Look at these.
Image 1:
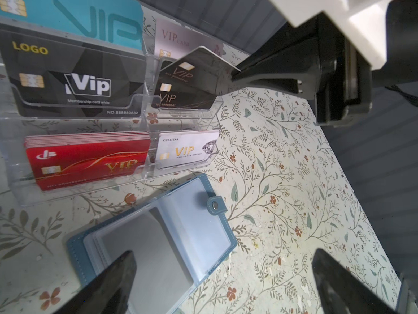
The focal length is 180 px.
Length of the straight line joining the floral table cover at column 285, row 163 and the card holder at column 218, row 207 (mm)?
~241 mm
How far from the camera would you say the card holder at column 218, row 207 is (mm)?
~229 mm
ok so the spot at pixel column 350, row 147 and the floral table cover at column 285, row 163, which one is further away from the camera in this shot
the spot at pixel column 350, row 147
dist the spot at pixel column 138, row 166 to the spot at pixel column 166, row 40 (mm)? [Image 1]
~126 mm
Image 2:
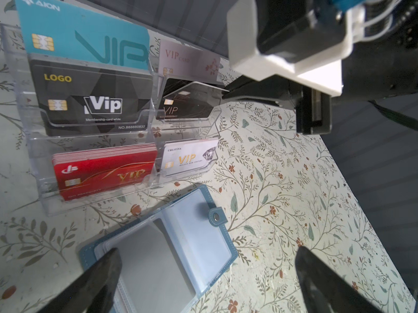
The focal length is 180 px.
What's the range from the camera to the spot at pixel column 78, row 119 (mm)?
~155 mm
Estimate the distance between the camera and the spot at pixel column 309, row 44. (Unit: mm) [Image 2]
~75 mm
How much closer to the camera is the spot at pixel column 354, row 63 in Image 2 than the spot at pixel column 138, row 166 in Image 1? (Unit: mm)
67 mm
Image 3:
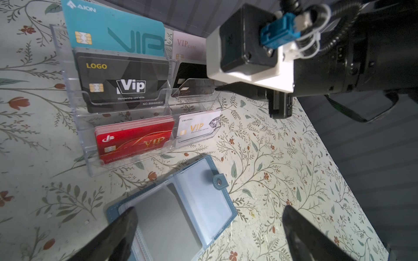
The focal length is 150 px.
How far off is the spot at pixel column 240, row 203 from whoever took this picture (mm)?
~259 mm
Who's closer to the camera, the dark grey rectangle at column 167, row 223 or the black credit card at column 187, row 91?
the dark grey rectangle
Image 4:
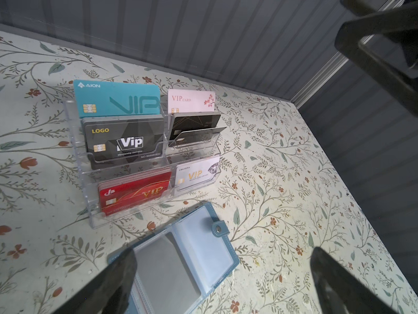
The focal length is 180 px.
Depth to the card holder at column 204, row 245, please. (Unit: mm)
~263 mm
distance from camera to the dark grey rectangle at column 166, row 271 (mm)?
~225 mm
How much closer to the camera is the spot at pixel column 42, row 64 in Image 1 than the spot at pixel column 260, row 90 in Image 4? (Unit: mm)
543 mm
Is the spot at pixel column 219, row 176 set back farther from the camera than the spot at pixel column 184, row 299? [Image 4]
yes
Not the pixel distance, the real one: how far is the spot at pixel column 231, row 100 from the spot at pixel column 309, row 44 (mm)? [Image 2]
~127 mm
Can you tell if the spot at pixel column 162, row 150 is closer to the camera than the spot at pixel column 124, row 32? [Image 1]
no
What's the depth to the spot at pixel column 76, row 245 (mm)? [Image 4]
~215 mm
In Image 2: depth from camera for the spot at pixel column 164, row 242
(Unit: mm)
~191 mm
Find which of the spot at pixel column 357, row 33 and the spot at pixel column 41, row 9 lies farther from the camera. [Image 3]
the spot at pixel column 41, row 9
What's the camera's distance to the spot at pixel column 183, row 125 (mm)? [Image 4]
~269 mm
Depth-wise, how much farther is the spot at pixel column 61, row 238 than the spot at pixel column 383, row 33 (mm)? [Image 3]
~24 mm
